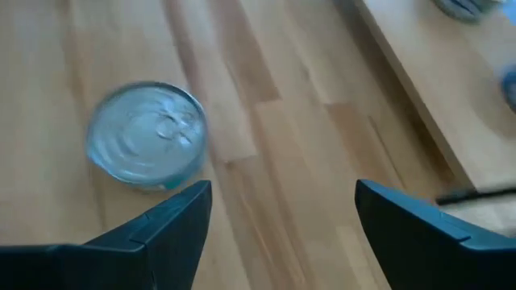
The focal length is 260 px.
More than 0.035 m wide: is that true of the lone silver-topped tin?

yes

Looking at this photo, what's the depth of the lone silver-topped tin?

0.201 m

